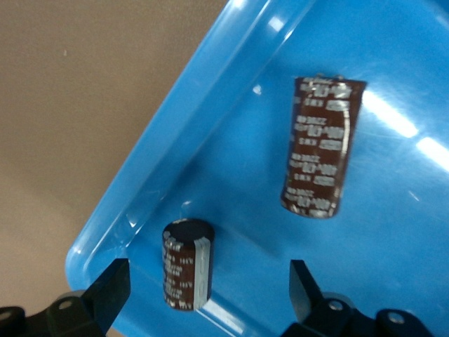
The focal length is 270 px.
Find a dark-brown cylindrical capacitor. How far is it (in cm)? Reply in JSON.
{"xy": [326, 107], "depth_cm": 10.7}
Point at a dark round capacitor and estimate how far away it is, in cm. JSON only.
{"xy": [187, 238], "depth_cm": 14.6}
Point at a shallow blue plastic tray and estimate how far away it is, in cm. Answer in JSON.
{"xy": [208, 161], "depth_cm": 15.1}
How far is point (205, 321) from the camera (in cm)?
19.0
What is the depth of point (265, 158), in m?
0.15
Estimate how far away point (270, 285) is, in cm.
17.5
